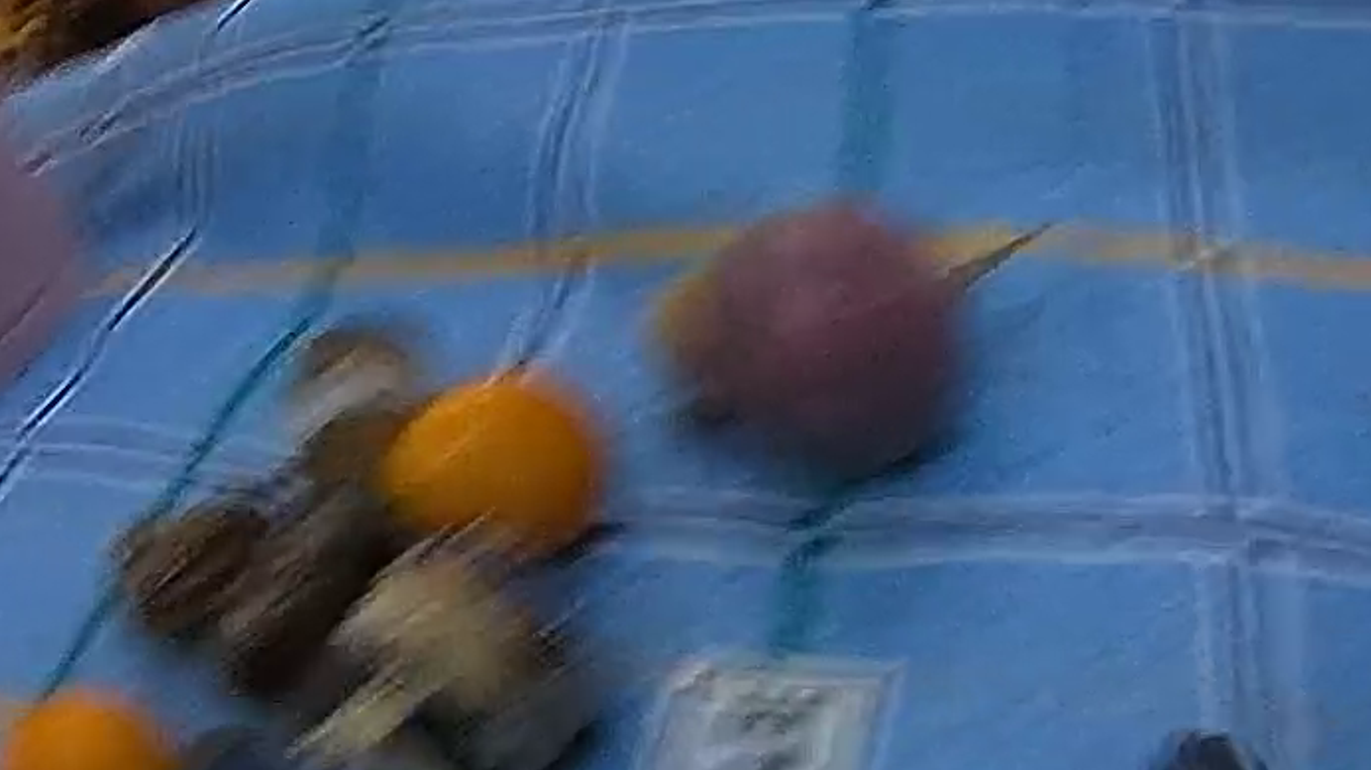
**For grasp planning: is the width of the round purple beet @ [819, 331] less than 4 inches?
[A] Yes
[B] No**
[A] Yes

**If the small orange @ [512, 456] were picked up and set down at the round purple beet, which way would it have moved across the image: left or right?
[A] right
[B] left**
[A] right

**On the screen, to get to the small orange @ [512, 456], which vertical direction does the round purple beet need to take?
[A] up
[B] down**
[B] down

